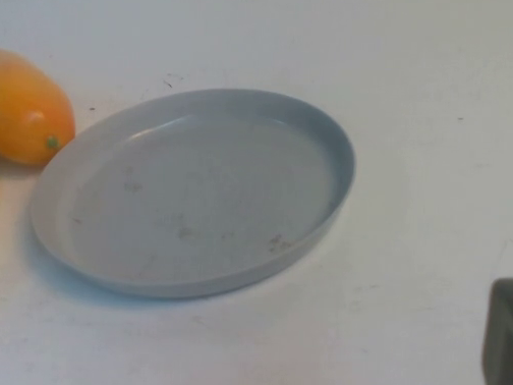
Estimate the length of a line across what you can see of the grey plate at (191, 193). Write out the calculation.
Real size: about 19.3 cm
Opposite edges: (32, 227), (355, 162)
Apparent size = sqrt((355 - 32)^2 + (227 - 162)^2) = 329 px
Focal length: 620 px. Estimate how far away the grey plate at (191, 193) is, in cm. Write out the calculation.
Depth = focal length * real size / apparent size = 620 * 19.3 / 329 = 36.4 cm
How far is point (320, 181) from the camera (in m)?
0.39
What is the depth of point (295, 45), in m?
0.54
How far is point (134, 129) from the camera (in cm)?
44.1
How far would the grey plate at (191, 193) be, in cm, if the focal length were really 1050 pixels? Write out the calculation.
Depth = focal length * real size / apparent size = 1050 * 19.3 / 329 = 61.6 cm
